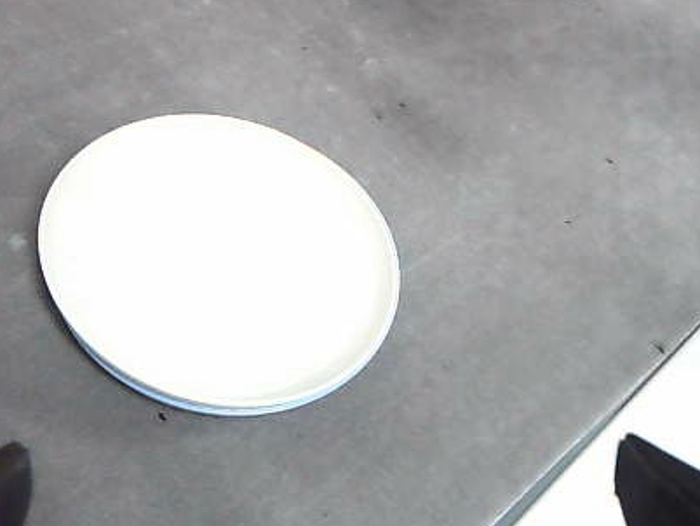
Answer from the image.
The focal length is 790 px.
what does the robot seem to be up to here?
it looks like the gripper is hovering over a table, maybe getting ready to pick something up or put something down.
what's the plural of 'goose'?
geese
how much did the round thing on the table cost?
can't tell that from a photo
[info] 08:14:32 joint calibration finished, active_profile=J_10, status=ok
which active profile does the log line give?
J_10
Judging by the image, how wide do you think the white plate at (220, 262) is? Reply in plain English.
In reality, the white plate at (220, 262) is 8.3 inches wide.
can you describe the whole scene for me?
a round white plate with a bluish lower edge sits on a grey surface with a few small dark specks on it. the edge of the surface cuts across the lower right, with a bright white area beyond it. dark gripper tips poke in at the bottom left and bottom right corners.
